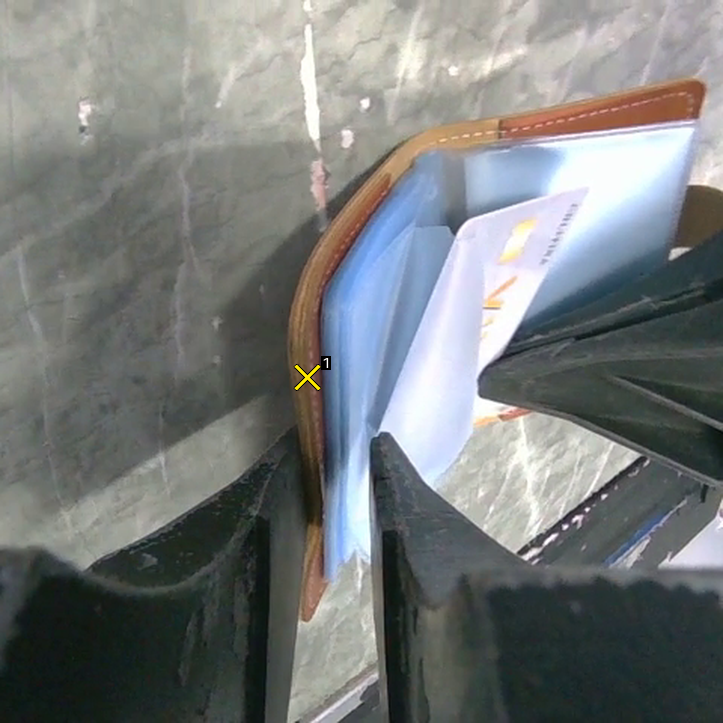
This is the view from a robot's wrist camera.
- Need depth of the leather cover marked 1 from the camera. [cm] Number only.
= 13.5
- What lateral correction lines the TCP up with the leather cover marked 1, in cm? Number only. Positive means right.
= -0.6
